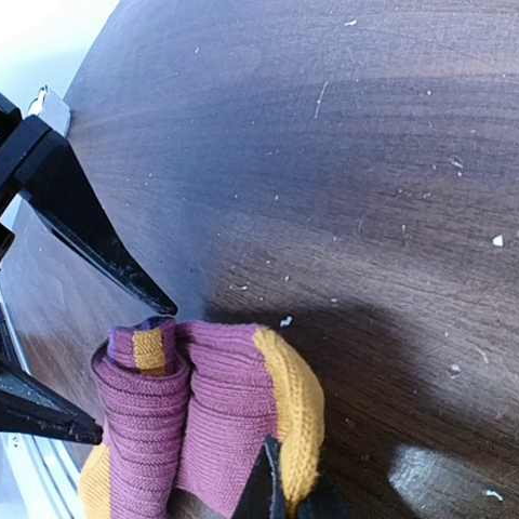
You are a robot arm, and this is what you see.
Along where the gripper points, the separation between its tips and the half-rolled magenta sock located at (142, 373) is 0.029 meters.
Aligning the claw with the half-rolled magenta sock located at (142, 373) in the gripper's frame takes 0.052 meters to the left and 0.002 meters up.
